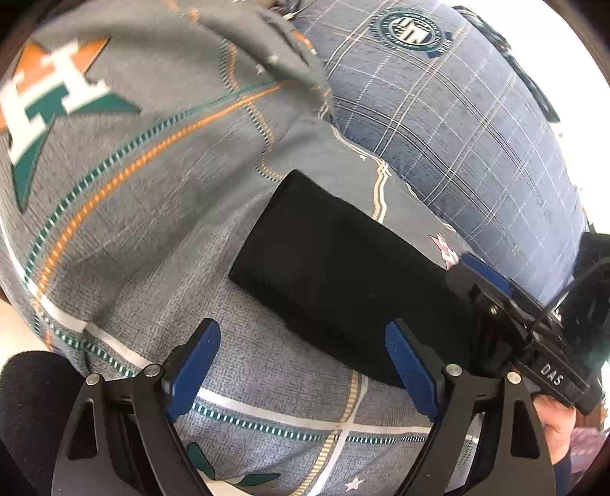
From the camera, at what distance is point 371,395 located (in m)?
0.156

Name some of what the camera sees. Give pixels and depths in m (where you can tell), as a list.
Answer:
- grey bed cover (133,213): 0.099 m
- big blue plaid pillow (457,133): 0.357 m
- black pants (335,274)

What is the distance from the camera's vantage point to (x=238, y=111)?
163 mm

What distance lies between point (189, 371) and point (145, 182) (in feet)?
0.312

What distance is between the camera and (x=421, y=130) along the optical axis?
0.372m

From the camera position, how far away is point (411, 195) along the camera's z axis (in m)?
0.396

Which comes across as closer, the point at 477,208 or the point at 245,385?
the point at 245,385

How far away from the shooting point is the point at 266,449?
0.109m

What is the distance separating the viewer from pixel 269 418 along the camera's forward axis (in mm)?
121

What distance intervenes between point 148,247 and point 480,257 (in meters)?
0.683

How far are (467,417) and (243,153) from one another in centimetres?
20.7

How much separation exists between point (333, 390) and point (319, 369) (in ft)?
0.065

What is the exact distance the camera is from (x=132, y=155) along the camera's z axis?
8.8 centimetres

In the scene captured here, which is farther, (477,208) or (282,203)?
(477,208)

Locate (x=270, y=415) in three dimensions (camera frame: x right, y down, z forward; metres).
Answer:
(-0.020, 0.099, 0.123)

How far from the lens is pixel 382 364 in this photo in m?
0.154

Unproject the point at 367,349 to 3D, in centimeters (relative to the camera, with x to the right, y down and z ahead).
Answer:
(4.5, 6.5, 15.2)

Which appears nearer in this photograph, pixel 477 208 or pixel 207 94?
pixel 207 94
